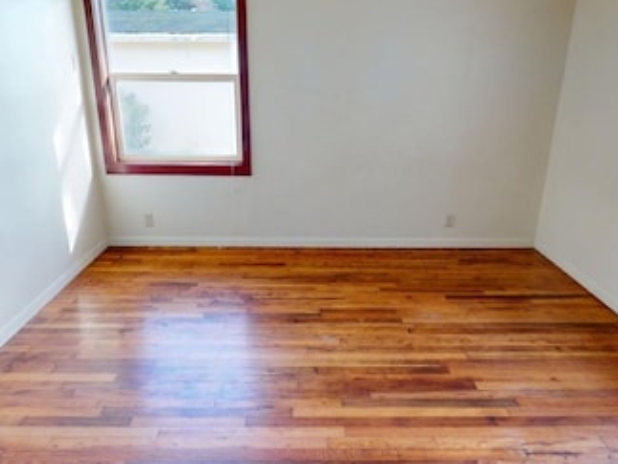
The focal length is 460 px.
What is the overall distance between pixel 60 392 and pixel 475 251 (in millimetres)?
3034

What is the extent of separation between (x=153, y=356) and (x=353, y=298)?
4.14 ft

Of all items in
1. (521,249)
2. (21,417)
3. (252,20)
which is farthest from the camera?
(521,249)

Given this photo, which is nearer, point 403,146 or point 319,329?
point 319,329

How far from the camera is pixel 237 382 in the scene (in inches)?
87.7

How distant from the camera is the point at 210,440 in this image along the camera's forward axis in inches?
75.0

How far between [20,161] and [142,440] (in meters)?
1.70

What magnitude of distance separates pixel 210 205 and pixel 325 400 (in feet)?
6.67

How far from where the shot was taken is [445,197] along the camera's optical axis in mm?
3670

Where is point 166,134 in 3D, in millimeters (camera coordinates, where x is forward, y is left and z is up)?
(3558, 1114, 775)

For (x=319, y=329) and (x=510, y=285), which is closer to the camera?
(x=319, y=329)

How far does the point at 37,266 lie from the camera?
2.82 m

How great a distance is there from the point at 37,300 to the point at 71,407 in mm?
1029

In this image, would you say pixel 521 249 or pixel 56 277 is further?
pixel 521 249

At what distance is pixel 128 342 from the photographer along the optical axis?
2537mm

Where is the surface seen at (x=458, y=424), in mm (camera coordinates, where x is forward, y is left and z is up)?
(1994, -630, -801)

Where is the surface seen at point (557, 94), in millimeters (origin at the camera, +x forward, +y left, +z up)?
(3360, -1844, 1028)

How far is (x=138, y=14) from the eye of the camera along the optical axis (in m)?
3.21

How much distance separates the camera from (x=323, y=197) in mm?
3674

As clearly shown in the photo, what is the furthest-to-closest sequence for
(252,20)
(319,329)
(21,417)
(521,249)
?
(521,249), (252,20), (319,329), (21,417)

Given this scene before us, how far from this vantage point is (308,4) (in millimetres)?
3129

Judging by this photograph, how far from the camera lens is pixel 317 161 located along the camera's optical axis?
356 centimetres

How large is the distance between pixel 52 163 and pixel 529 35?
3374 millimetres
